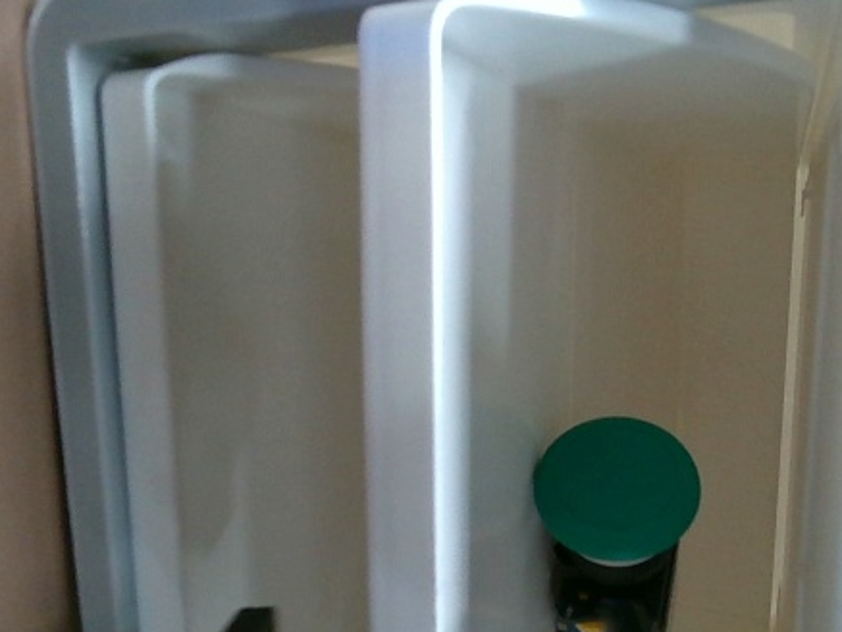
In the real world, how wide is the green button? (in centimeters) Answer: ~3.6 centimetres.
